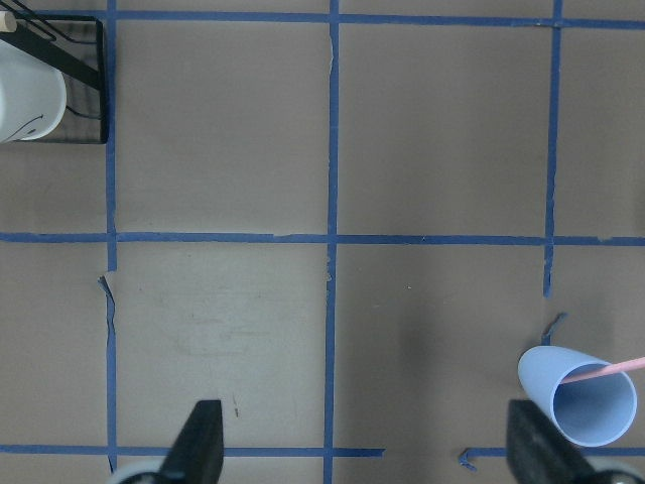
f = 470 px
L/R of the cup located at [581, 392] w.r.t. gripper:
right
the cup located at [581, 392] along-axis offset from fingertips:
31.0 cm
